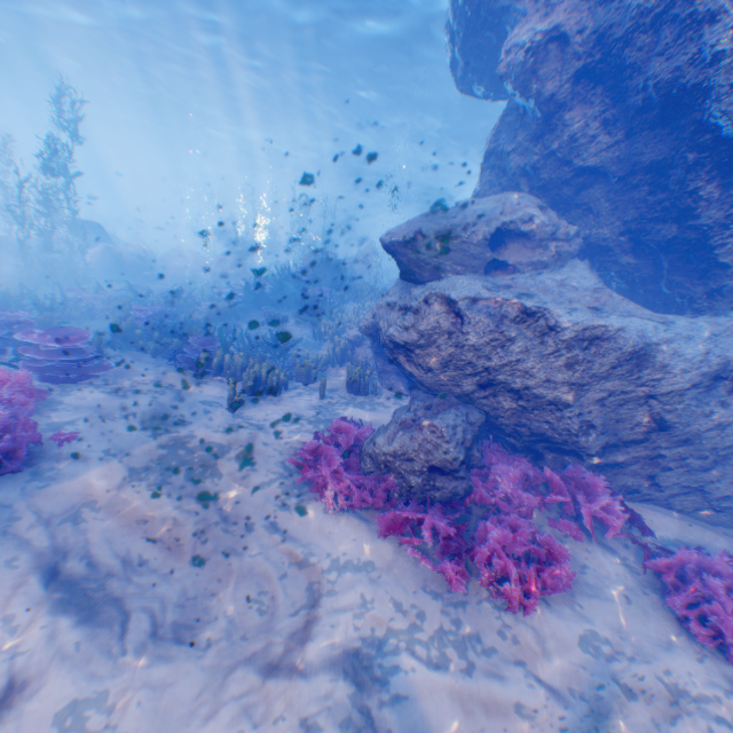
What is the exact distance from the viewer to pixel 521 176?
8.50 metres

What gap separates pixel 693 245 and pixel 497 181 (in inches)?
177

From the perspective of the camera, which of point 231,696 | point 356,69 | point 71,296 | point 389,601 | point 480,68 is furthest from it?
point 356,69

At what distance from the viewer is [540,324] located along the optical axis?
5793mm

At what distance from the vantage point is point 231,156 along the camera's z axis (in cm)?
4706

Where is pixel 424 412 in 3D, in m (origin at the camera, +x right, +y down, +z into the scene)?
(0.99, 0.80, 6.29)

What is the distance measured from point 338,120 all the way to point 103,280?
19.6 metres

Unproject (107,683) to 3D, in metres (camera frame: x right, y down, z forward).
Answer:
(-2.40, 2.93, 3.39)

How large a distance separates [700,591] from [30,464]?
361 inches

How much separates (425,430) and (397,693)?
3.11 meters

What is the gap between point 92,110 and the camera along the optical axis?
3769cm

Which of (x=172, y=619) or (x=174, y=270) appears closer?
(x=172, y=619)

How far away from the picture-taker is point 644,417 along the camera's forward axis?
593 centimetres

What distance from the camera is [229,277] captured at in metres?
22.6

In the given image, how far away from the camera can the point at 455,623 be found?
173 inches

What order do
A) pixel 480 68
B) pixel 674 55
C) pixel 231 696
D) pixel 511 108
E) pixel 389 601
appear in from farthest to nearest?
pixel 480 68, pixel 511 108, pixel 674 55, pixel 389 601, pixel 231 696

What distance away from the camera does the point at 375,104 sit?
76.0ft

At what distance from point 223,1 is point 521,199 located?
55.9ft

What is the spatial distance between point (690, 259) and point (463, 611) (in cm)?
734

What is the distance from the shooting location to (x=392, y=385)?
9781 millimetres

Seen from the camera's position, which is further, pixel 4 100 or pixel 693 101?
pixel 4 100

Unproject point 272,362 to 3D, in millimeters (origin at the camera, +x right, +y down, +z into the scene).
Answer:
(-2727, -116, 10578)

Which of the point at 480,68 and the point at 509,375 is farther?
the point at 480,68
